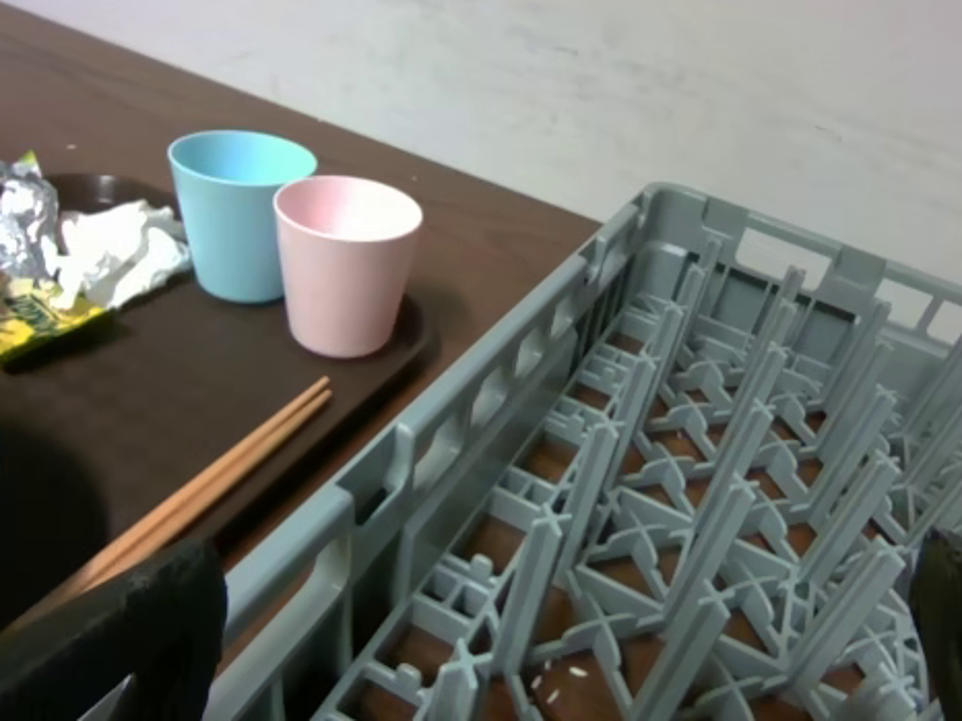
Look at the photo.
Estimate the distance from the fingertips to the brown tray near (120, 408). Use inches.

Around 12.1 inches to the brown tray near (120, 408).

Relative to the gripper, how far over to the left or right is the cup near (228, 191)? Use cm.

Should be 17.8 centimeters left.

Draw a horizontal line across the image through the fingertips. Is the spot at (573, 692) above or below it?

In the image, the spot at (573, 692) is below the fingertips.

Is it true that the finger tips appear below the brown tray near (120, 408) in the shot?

Yep.

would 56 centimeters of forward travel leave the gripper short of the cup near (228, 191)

Nope

